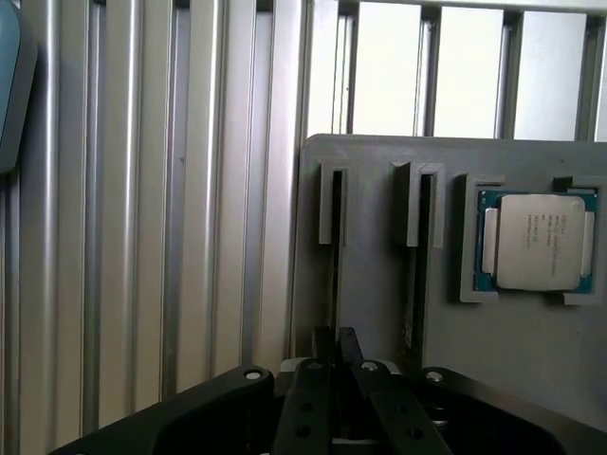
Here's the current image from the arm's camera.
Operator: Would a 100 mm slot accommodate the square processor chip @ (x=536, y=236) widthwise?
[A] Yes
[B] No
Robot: A
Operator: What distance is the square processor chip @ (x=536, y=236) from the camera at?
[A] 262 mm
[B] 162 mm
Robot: B
